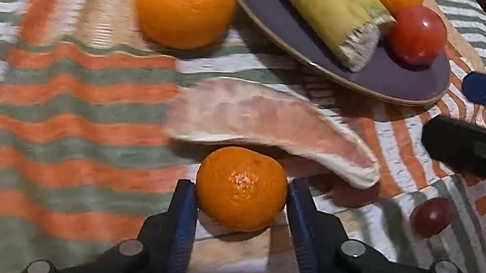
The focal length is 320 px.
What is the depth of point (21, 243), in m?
0.091
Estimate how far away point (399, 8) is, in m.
0.228
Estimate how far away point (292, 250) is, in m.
0.131
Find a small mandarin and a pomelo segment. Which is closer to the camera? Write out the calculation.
Small mandarin: pixel (241, 195), depth: about 10.5 cm
Pomelo segment: pixel (269, 121), depth: about 14.5 cm
Depths: 10.5 < 14.5
Answer: small mandarin
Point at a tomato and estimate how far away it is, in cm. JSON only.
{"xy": [418, 34], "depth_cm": 20.2}
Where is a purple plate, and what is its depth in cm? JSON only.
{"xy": [397, 81], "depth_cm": 20.3}
